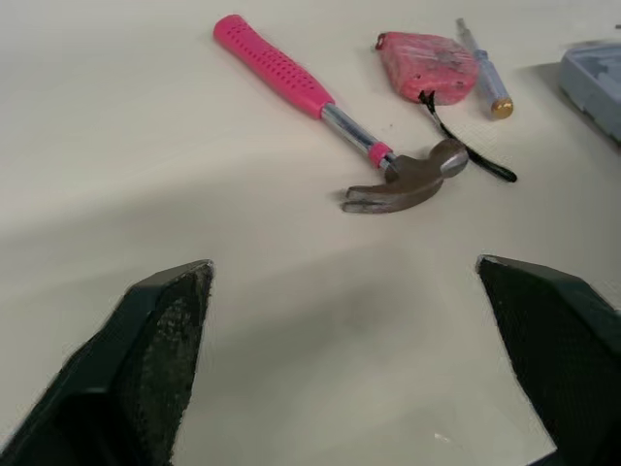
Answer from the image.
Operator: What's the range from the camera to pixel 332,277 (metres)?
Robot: About 0.15 metres from the camera.
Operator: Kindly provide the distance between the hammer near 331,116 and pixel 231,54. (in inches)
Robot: Around 3 inches.
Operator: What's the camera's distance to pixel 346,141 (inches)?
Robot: Maybe 8 inches.
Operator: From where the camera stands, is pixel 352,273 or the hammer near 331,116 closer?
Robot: Looks like pixel 352,273.
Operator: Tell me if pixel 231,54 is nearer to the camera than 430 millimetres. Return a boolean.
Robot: true
